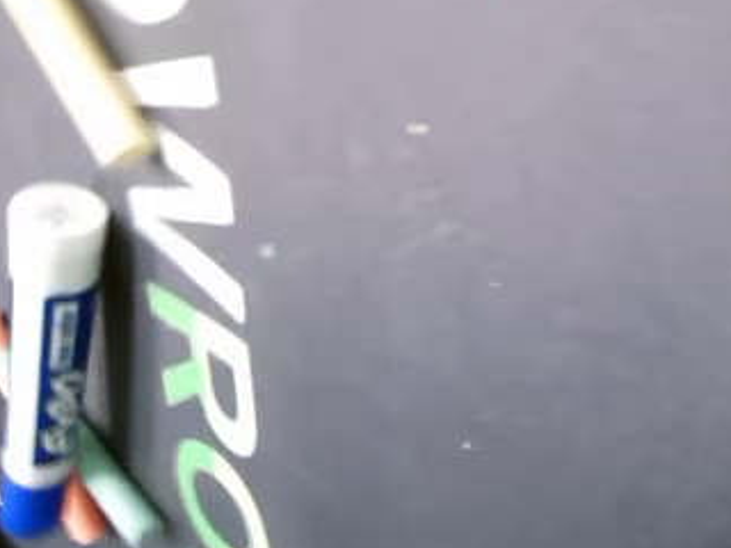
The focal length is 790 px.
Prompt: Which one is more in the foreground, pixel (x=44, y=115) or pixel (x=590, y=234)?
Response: Pixel (x=590, y=234)

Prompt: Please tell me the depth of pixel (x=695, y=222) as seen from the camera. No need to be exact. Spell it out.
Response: Three inches

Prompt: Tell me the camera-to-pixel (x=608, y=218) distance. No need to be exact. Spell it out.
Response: Three inches

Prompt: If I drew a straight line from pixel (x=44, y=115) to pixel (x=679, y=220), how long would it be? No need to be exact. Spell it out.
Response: Six inches

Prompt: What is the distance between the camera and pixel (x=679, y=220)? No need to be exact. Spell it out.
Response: Three inches

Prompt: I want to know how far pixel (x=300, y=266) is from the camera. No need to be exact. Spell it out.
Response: Five inches

